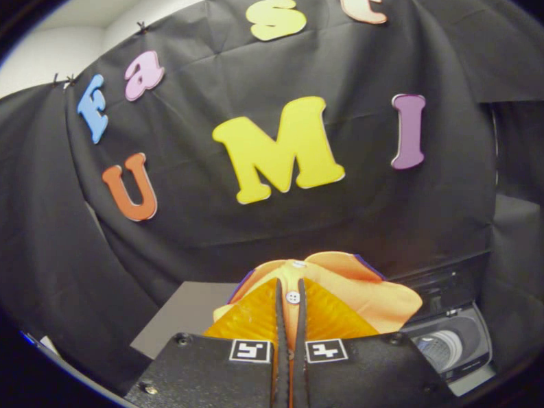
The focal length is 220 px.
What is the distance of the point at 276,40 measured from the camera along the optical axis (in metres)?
0.452

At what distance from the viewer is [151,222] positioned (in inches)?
33.64

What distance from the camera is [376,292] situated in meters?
0.132

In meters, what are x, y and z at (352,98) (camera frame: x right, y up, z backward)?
(0.213, 0.326, -0.501)

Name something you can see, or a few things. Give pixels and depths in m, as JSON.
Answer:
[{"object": "orange garment", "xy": [370, 300], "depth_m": 0.128}, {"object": "white button", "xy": [293, 297], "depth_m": 0.123}]

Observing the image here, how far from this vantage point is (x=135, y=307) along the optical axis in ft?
3.163

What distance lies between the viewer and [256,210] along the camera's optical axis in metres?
0.716

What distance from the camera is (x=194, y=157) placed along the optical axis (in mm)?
670

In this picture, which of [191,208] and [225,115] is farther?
[191,208]

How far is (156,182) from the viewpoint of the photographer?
752mm

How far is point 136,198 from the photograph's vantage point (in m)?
0.814

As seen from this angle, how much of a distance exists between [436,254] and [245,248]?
73.7 cm

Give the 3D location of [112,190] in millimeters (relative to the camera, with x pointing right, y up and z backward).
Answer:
(-748, 58, -827)

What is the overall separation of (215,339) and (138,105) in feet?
2.849

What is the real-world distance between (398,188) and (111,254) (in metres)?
1.411

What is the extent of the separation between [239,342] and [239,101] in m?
0.631

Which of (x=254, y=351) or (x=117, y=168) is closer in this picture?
(x=254, y=351)

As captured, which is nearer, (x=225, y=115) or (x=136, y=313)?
(x=225, y=115)
